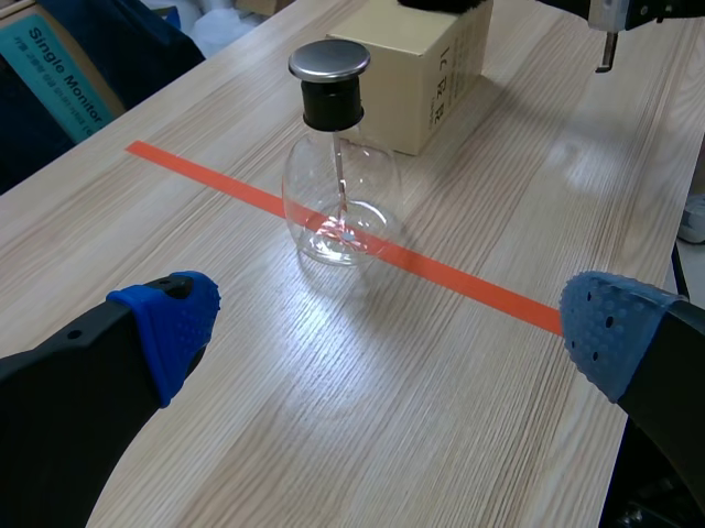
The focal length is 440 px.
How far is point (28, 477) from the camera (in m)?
0.061
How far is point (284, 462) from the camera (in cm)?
26.7
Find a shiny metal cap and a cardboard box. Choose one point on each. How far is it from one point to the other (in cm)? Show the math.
Shiny metal cap: at (332, 59), depth ≈ 25.3 cm
Cardboard box: at (426, 54), depth ≈ 35.6 cm
Difference in the image plane ≈ 9.1 cm
Depth difference = 35.6 - 25.3 = 10.3 cm
Straight-line distance = sqrt(difference in the image plane^2 + depth difference^2) = sqrt(9.1^2 + 10.3^2) = 13.7 cm
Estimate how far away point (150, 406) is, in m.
0.090
